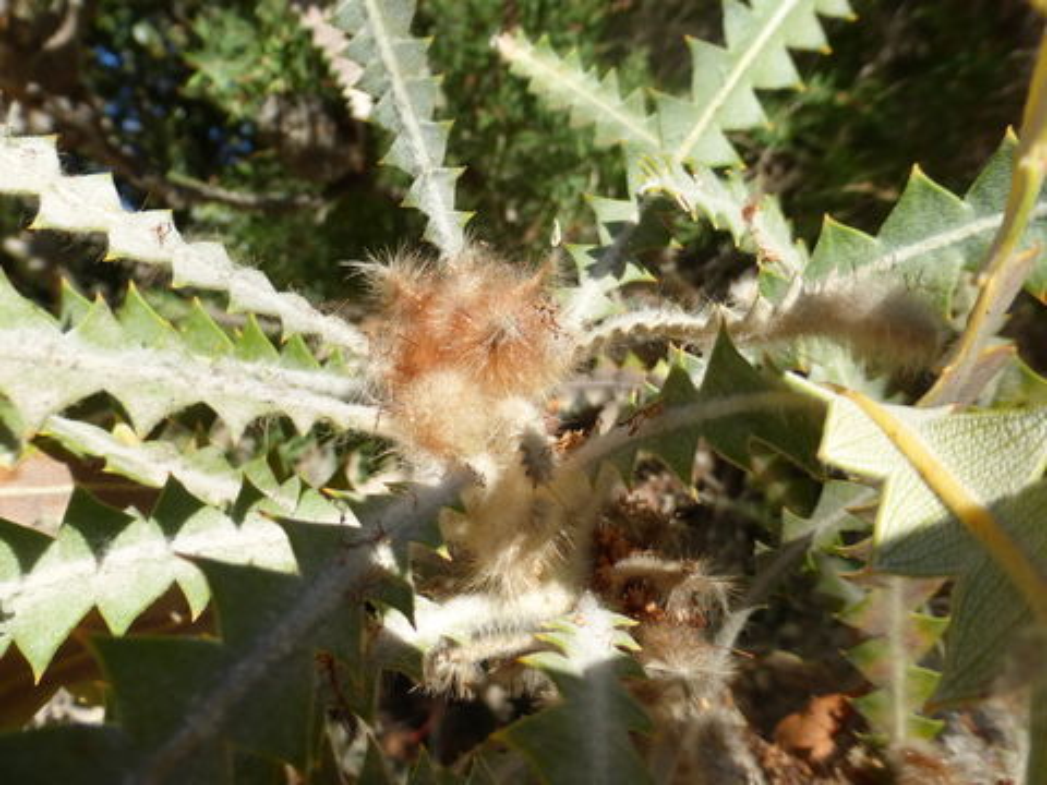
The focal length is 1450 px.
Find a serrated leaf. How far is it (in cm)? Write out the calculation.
Position in the image: (895, 655)
Edges: (893, 576), (899, 746)
Size in pixels = sqrt((899 - 893)**2 + (746 - 576)**2) = 170 px
Actual size ~ 4.5 cm
Depth = focal length * actual size / size in pixels = 1450 * 4.5 / 170 = 38.4 cm
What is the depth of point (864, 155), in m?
0.480
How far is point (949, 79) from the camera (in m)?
0.471
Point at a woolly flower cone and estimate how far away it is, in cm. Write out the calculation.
Position in the image: (465, 354)
Edges: (454, 258), (480, 469)
Size in pixels = sqrt((480 - 454)**2 + (469 - 258)**2) = 213 px
Actual size ~ 5.6 cm
Depth = focal length * actual size / size in pixels = 1450 * 5.6 / 213 = 38.1 cm
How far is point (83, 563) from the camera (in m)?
0.353
